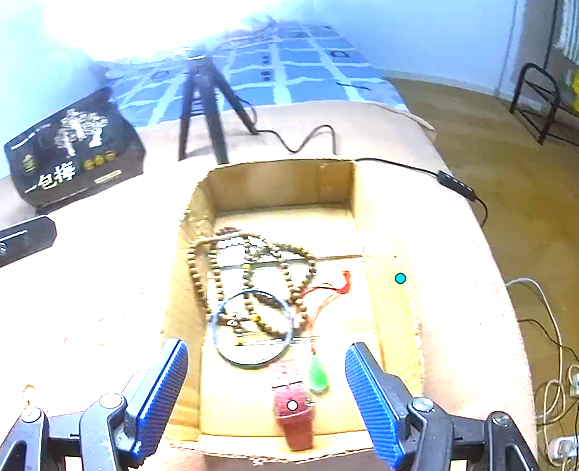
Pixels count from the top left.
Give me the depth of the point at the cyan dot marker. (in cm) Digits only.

21.2

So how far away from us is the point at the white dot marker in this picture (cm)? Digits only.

15.4

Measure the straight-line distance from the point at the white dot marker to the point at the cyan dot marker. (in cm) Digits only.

12.2

